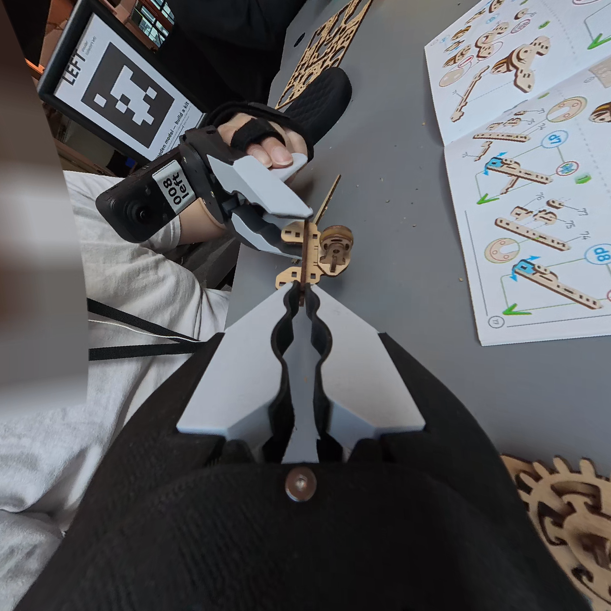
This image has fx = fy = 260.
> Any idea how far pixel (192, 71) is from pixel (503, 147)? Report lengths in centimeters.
140.7 centimetres.
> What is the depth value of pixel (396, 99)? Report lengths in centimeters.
25.3 centimetres.
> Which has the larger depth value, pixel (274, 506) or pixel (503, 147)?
Pixel (503, 147).
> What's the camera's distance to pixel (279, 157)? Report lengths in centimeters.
18.1 centimetres.
